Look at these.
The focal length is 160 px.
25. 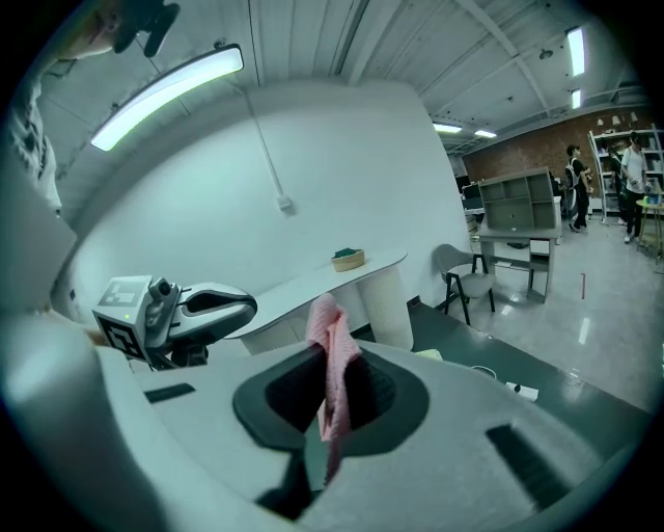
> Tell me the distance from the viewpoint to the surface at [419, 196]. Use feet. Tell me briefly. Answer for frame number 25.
Roughly 4.5 feet from the viewpoint.
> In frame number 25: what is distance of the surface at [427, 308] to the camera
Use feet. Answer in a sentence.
The camera is 4.6 feet from the surface at [427, 308].
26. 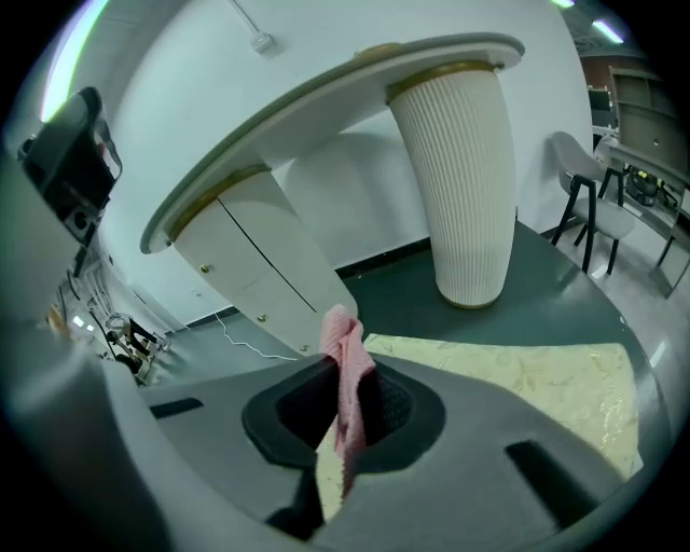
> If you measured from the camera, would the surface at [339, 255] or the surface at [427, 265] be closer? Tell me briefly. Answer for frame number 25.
The surface at [339, 255], it seems.
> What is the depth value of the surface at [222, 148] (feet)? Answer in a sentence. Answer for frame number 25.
It's roughly 3.1 feet from the lens.
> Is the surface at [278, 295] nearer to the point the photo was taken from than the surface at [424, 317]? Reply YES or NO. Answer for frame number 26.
YES
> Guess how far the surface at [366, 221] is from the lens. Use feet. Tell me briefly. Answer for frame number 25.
Somewhere near 4.2 feet.
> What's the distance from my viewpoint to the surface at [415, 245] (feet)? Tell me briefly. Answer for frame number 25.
4.7 feet, roughly.
